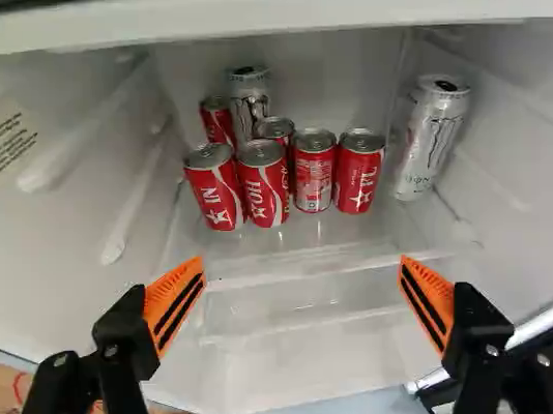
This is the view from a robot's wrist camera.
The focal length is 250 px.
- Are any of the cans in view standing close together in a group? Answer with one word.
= Yes
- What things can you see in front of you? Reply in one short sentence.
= I can see short red cans, tall silver cans, a white fridge-like interior and two gripper fingers.
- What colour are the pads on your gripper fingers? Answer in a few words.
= Orange with black stripes.
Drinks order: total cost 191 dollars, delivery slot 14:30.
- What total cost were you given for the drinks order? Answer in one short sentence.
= The total cost is 191 dollars.
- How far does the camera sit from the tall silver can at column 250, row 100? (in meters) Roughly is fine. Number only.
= 0.33
